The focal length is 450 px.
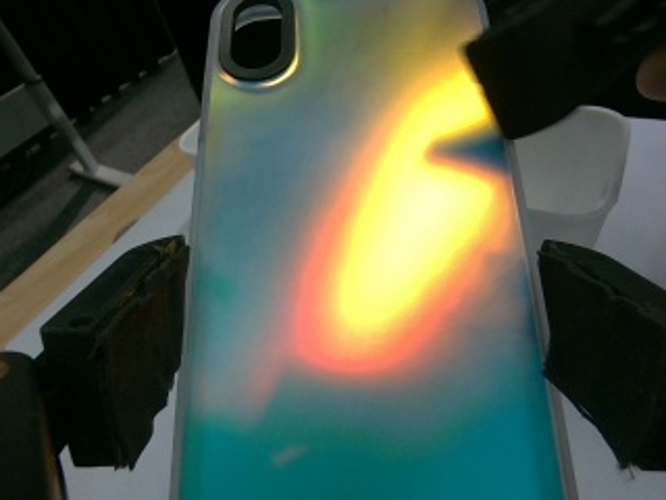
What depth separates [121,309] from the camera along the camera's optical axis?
6.8cm

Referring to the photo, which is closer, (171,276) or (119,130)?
(171,276)

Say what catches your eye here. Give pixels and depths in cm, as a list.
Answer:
- case (367, 259): 9.4 cm

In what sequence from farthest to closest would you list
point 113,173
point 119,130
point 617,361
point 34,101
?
point 119,130 → point 113,173 → point 34,101 → point 617,361

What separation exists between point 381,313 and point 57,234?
5.754 ft

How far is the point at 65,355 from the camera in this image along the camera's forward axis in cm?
6.1

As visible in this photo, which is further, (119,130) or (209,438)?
(119,130)

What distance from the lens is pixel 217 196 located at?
9.9 centimetres

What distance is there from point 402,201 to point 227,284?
41mm

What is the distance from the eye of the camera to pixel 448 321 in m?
0.090

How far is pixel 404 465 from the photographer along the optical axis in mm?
84

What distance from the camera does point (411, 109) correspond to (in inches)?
4.06

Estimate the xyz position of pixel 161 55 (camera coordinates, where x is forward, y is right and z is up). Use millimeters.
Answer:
(2420, -935, 1059)

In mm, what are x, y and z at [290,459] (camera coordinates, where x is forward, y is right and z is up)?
(84, -8, -39)

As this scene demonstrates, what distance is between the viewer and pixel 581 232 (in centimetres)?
21.5

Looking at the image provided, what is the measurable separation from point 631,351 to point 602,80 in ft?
0.190

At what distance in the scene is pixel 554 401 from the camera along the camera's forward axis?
3.43 inches

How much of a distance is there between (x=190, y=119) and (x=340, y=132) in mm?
2029
